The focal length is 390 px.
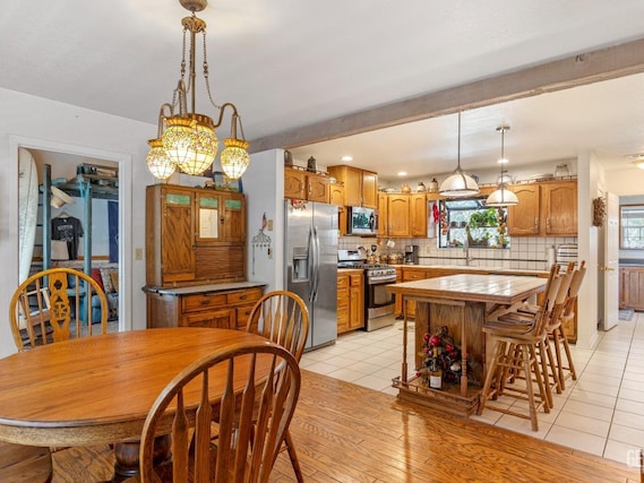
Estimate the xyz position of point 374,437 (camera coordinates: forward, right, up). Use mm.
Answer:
(2531, 337, -1279)

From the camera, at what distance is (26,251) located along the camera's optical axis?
416 centimetres

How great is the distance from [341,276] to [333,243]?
1.65 ft

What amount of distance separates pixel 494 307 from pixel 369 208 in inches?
120

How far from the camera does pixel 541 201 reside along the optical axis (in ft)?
17.6

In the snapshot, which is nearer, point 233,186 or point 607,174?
point 233,186

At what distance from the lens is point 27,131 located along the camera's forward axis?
3059 millimetres

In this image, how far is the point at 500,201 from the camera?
4416 mm

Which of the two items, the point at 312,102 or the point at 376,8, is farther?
the point at 312,102

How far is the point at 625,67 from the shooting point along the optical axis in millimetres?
2311

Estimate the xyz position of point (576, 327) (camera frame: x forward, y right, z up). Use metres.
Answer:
(4.84, 3.12, -1.05)

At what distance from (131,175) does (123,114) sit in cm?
57

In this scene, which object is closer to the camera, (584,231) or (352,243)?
(584,231)

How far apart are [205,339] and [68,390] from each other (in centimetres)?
75

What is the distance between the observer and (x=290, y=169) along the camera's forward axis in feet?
14.8

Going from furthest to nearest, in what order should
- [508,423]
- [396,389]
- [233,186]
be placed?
1. [233,186]
2. [396,389]
3. [508,423]

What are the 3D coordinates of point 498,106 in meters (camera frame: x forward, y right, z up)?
(3.35, 1.51, 1.15)

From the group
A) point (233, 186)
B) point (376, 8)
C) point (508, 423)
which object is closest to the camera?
point (376, 8)

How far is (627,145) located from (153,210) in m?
5.37

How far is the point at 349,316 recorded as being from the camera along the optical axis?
5.24 meters

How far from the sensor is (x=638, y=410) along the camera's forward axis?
2979mm

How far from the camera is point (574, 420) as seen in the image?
2806 millimetres

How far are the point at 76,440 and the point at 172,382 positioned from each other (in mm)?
471
